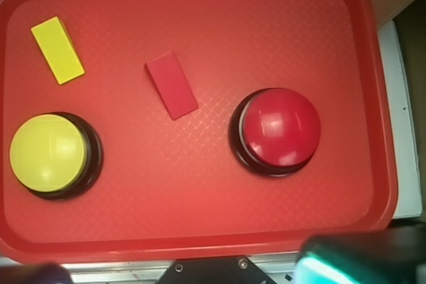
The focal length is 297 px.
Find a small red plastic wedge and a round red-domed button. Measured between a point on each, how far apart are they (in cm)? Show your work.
Small red plastic wedge: at (172, 86), depth ~ 29.3 cm
Round red-domed button: at (278, 128), depth ~ 27.1 cm
Gap across the image ~ 10.9 cm
Depth gap = 29.3 - 27.1 = 2.2 cm
Total distance = sqrt(gap across the image**2 + depth gap**2) = sqrt(10.9**2 + 2.2**2) = 11.1 cm
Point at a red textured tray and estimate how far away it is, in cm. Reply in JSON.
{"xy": [186, 215], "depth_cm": 29.7}
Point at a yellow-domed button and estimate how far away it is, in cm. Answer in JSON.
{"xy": [51, 152], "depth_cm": 26.4}
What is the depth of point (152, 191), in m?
0.30
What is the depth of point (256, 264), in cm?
29.3
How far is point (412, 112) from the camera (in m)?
0.32
